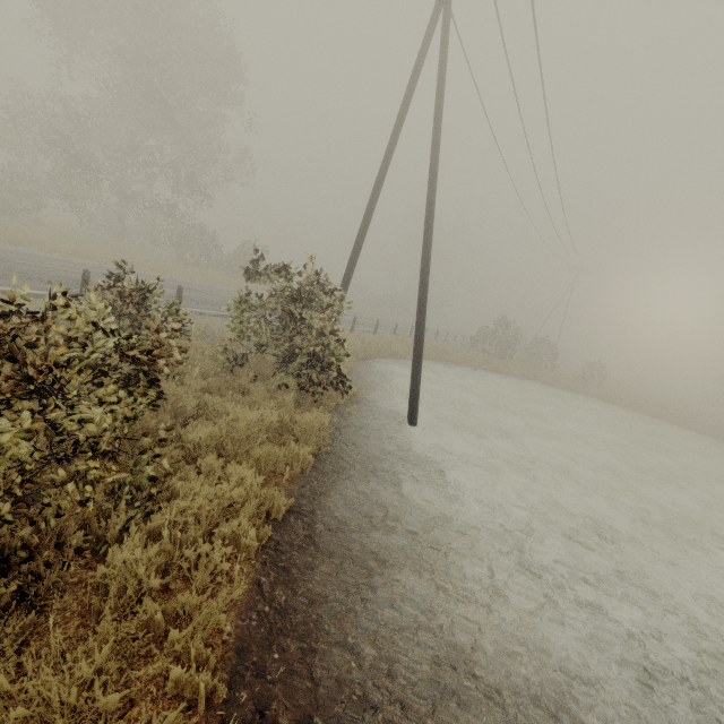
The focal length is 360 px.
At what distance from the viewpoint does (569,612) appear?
471cm

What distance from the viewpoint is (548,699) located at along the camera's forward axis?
136 inches

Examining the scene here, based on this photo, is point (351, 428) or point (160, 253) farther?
point (160, 253)

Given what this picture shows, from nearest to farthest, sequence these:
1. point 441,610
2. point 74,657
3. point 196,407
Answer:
1. point 74,657
2. point 441,610
3. point 196,407

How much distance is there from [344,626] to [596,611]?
3.74 m

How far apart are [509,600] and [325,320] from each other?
5556 millimetres

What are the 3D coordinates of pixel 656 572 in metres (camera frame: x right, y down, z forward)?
(5.24, 3.75, 6.44)

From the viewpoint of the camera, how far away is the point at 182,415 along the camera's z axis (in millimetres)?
5906

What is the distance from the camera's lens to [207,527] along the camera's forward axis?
3867 millimetres

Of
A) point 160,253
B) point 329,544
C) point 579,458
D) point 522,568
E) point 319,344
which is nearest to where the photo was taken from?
point 329,544

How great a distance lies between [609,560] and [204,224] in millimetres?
30096

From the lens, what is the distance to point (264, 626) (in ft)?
10.5

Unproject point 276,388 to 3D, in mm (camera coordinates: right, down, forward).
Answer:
(-1934, 602, 8195)

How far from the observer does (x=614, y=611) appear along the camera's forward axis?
16.5 ft

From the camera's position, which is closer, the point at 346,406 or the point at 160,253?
the point at 346,406

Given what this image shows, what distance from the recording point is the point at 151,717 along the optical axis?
2.38m

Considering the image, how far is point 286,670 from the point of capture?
9.60ft

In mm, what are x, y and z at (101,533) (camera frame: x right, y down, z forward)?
(-2392, 1572, 3320)

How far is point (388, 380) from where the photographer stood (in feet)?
44.6

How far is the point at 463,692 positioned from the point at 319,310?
6.48m

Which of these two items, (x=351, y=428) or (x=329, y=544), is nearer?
(x=329, y=544)

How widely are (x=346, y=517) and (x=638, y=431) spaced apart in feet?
73.5
